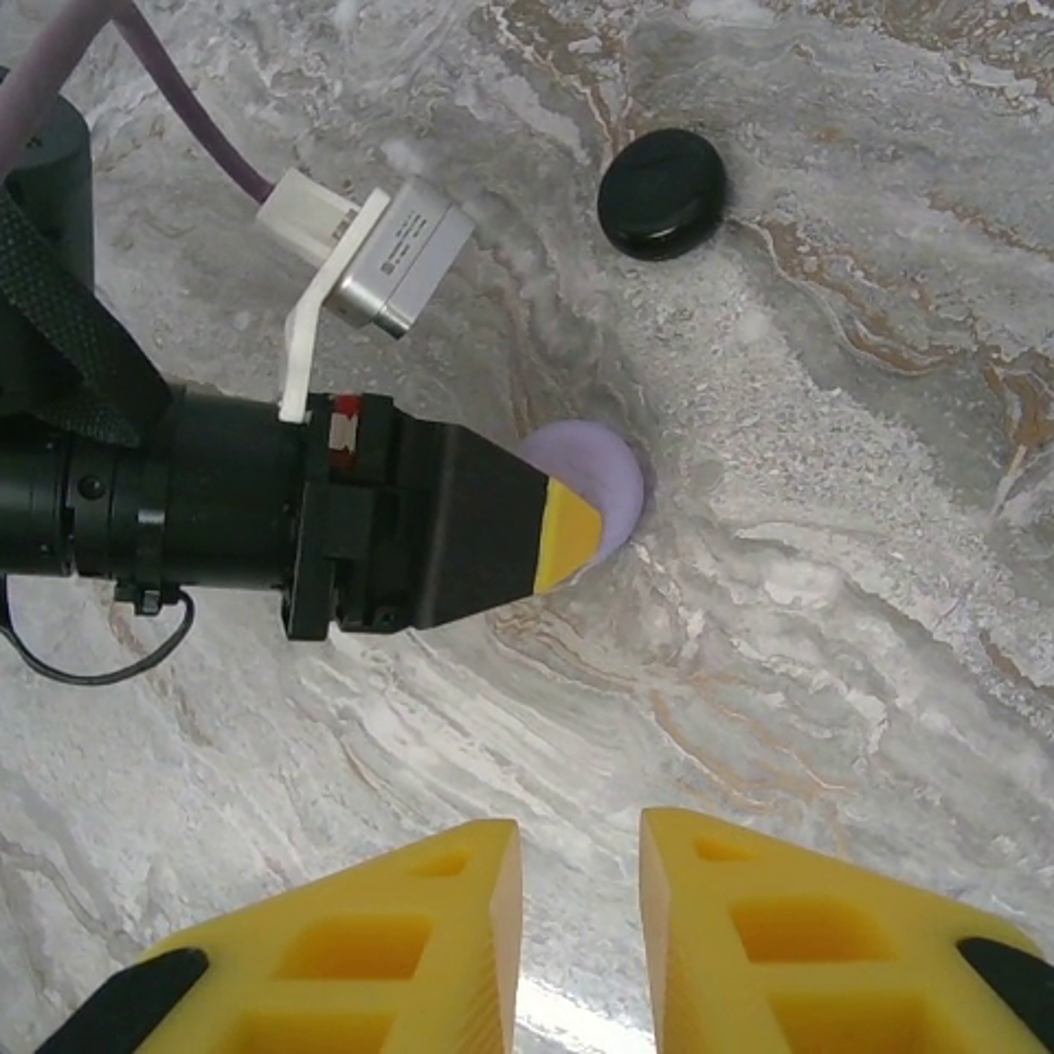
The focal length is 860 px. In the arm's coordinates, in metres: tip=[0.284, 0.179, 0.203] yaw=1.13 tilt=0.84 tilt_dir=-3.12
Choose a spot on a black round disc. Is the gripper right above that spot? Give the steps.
Black round disc: pixel (664, 192)
Spot straight below the gripper: (865, 802)
Offset right in the image ≈ -0.042 m
Offset up in the image ≈ 0.210 m
Image right, in the arm's axes = (cos(yaw), sin(yaw)) = (cos(1.13), sin(1.13)) = (0.427, 0.904)
Image up, in the arm's axes = (-sin(yaw), cos(yaw)) = (-0.904, 0.427)
Move = offset right × image right + offset up × image up = -0.042 × (0.427, 0.904) + 0.210 × (-0.904, 0.427) = (-0.208, 0.052) m
Goal = tip + move = (0.284, 0.179) + (-0.208, 0.052) = (0.076, 0.231) m
Length of the move = √((-0.208)² + 0.052²) = 0.214 m
Lined up (within 0.02 m)? 0.214 ≥ 0.02, so no
